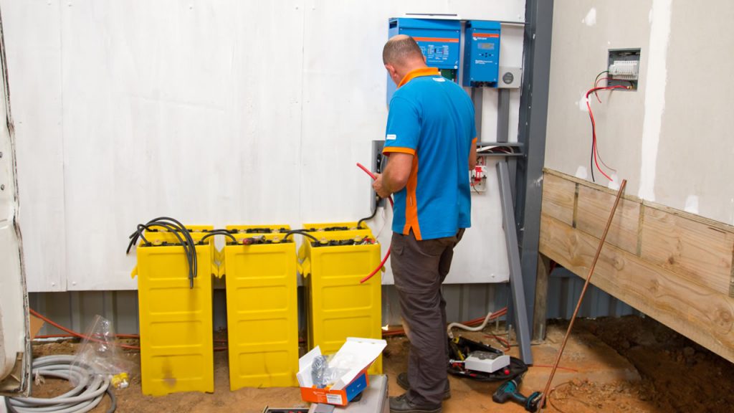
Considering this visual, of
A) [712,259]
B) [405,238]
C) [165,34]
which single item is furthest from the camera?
[165,34]

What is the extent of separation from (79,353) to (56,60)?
1540 millimetres

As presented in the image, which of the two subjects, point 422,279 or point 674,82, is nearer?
point 674,82

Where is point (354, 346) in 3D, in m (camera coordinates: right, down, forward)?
(-0.05, 0.59, 2.78)

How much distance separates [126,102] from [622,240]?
2588 millimetres

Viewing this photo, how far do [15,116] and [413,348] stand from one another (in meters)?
2.38

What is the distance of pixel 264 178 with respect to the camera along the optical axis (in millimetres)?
3705

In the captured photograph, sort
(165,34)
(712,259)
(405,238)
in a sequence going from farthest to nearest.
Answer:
1. (165,34)
2. (405,238)
3. (712,259)

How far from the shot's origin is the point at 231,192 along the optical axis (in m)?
3.69

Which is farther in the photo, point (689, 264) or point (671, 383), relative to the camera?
point (671, 383)

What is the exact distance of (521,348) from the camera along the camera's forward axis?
143 inches

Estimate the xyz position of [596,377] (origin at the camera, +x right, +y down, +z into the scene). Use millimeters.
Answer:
(1200, 893, 3463)

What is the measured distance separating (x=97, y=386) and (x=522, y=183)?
2.50 m

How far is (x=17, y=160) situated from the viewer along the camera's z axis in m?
3.56

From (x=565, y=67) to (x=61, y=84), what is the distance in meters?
2.64

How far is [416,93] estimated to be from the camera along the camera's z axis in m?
2.77

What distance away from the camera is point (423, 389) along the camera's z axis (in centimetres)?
305

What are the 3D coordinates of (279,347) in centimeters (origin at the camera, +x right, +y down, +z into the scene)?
(-44, 71, 334)

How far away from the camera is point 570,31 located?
11.1ft

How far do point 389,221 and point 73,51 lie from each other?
193 centimetres

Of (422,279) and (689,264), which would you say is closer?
(689,264)

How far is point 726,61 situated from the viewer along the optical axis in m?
2.21

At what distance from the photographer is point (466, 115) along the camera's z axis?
2.94 m
